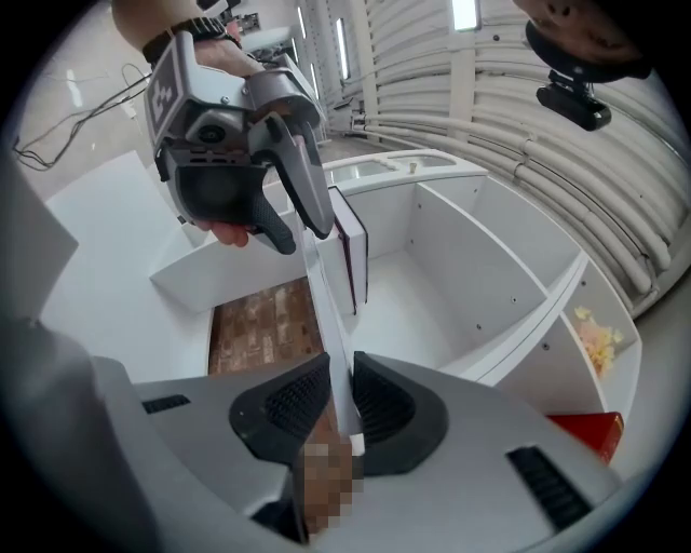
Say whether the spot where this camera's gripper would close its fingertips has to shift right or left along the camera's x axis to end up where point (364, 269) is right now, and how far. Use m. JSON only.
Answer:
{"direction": "right", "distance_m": 0.040}

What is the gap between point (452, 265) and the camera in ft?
1.182

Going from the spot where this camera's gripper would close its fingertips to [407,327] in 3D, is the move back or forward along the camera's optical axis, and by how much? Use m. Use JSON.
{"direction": "forward", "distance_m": 0.280}

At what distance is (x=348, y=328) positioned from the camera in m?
0.403

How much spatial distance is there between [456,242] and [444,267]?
0.280 feet

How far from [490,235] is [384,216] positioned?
0.271 metres

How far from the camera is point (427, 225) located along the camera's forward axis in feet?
1.350

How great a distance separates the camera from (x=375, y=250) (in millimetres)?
520

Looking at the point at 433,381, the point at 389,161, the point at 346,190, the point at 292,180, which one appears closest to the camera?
the point at 433,381

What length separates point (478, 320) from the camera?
0.312m

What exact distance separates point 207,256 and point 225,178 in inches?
14.63

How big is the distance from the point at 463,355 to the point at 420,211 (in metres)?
0.393

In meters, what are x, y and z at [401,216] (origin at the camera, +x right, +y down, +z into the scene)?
(0.164, -0.174, 0.456)

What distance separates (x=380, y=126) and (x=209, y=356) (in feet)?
9.767

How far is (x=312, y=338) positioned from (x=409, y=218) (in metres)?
0.468

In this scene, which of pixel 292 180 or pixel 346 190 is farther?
pixel 346 190

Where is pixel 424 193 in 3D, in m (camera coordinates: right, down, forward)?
(0.206, -0.212, 0.375)

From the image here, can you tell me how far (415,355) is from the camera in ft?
1.122

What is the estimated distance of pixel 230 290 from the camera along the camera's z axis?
0.454 meters

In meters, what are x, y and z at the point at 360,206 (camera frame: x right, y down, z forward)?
(0.036, -0.174, 0.395)

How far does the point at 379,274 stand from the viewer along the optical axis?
495 millimetres

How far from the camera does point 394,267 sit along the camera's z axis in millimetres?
505

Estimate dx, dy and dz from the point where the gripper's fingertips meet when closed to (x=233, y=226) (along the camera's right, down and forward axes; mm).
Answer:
(-93, -97, 19)

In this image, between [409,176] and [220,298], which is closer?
[409,176]

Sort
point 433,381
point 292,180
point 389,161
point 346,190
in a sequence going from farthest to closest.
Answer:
point 389,161
point 346,190
point 292,180
point 433,381

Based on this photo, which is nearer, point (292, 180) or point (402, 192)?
point (292, 180)

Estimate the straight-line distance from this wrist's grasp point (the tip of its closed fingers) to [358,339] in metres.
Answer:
0.300
